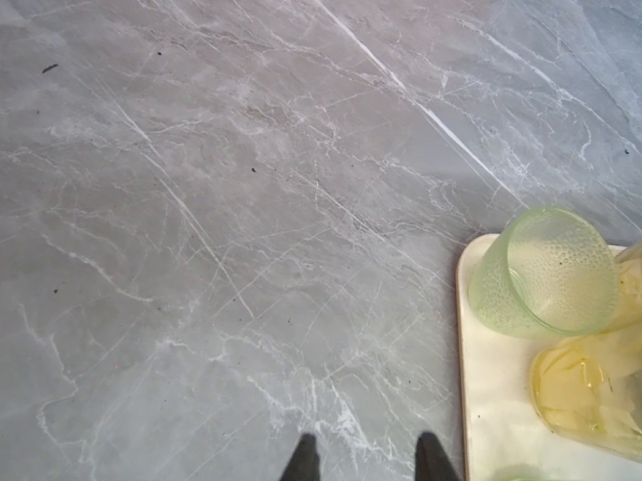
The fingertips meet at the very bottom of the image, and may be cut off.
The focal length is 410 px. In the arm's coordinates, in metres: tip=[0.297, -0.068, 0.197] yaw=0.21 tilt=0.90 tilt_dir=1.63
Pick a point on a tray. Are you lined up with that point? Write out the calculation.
Tray: at (513, 445)
Spot straight below the gripper: (310, 437)
Offset right in the picture ≈ 0.136 m
Offset up in the picture ≈ -0.005 m
Picture right, in the arm's axes = (cos(yaw), sin(yaw)) = (cos(0.21), sin(0.21)) = (0.978, 0.208)
Picture up, in the arm's axes = (-sin(yaw), cos(yaw)) = (-0.208, 0.978)
Move = offset right × picture right + offset up × picture up = 0.136 × (0.978, 0.208) + (-0.005) × (-0.208, 0.978) = (0.134, 0.023) m
Target = tip + move = (0.297, -0.068) + (0.134, 0.023) = (0.431, -0.045) m
Length of the move = √(0.134² + 0.023²) = 0.136 m
Lined up (within 0.02 m)? 0.136 ≥ 0.02, so no
